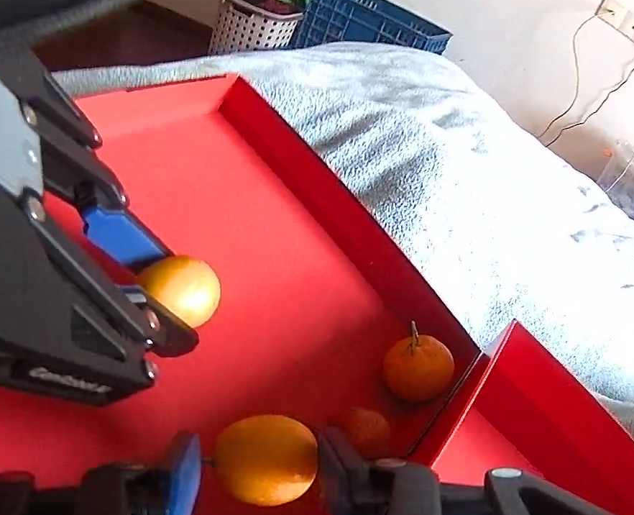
the spot at pixel 443,311 distance to camera (millimetres) = 327
line length the spot at pixel 443,311 to the spot at pixel 589,372 (millimetres) = 248
the spot at pixel 430,410 observed depth (millimetres) = 280
